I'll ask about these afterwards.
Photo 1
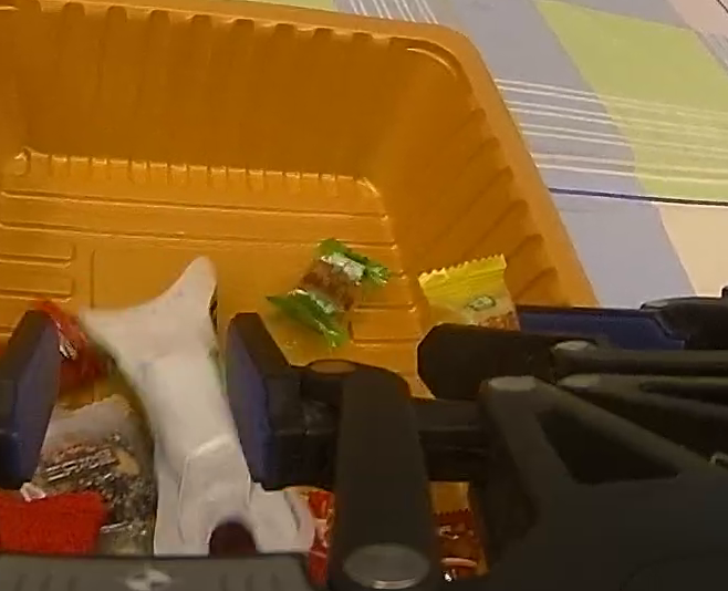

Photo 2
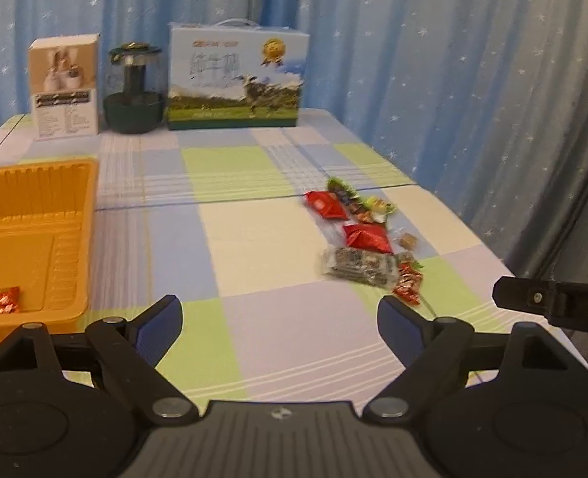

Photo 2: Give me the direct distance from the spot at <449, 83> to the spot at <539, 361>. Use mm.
1053 millimetres
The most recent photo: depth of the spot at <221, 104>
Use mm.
679 millimetres
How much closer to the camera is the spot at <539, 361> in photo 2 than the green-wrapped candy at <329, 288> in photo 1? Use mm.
213 millimetres
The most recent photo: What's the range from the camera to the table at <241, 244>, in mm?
436 millimetres
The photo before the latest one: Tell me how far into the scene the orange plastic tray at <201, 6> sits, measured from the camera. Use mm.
287 millimetres
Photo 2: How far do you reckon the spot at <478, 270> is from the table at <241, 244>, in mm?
315 millimetres
